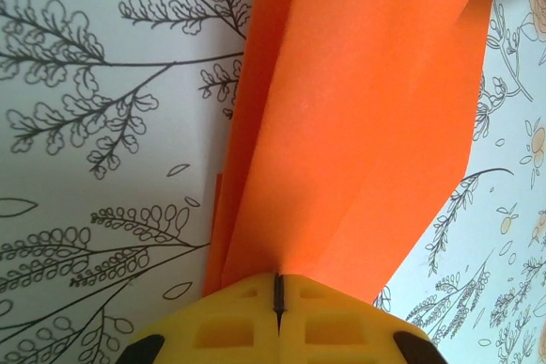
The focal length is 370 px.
jaw alignment to the orange paper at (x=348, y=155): 0.7 inches to the right and 1.2 inches up
fingertip plane to the orange paper: 0.7 inches
